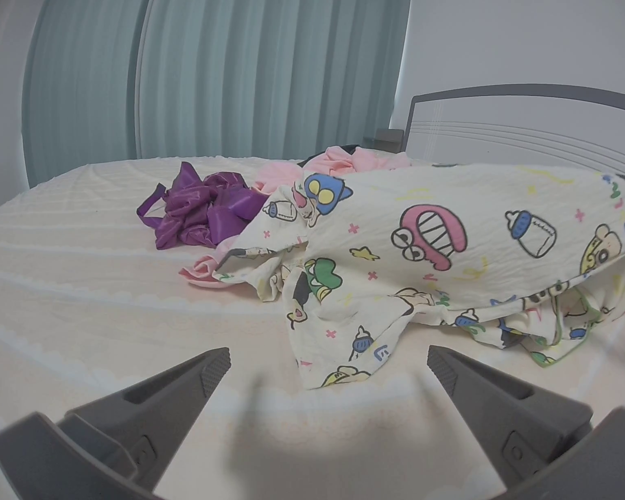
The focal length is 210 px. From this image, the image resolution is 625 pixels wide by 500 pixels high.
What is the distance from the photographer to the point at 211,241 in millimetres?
237

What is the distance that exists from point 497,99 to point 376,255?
0.842 m

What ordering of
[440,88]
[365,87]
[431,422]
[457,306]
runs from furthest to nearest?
1. [365,87]
2. [440,88]
3. [457,306]
4. [431,422]

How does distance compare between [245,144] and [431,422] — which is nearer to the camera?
[431,422]

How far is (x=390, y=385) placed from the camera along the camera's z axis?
0.119 metres

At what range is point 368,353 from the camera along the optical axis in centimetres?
13.2

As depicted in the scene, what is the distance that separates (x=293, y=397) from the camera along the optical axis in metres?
0.111

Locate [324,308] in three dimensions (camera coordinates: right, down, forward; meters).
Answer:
(0.009, 0.046, 0.161)

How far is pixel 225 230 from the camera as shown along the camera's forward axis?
231 mm

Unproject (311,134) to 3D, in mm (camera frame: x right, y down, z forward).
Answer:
(-15, -751, 1266)

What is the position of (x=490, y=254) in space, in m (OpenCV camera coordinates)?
(0.109, 0.003, 0.103)

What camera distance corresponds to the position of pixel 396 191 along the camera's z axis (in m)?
0.134

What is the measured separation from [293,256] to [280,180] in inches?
5.85

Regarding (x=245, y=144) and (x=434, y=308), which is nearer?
(x=434, y=308)

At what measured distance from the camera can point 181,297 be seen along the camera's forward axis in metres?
0.170

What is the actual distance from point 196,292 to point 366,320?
14.8 cm

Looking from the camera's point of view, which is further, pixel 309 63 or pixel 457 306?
pixel 309 63

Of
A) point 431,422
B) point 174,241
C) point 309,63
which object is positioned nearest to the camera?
point 431,422

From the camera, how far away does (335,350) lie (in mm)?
143

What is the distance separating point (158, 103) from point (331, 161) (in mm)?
1437

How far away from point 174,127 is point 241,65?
1.887 feet

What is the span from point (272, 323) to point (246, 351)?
0.031m

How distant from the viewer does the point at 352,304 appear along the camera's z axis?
0.153 m
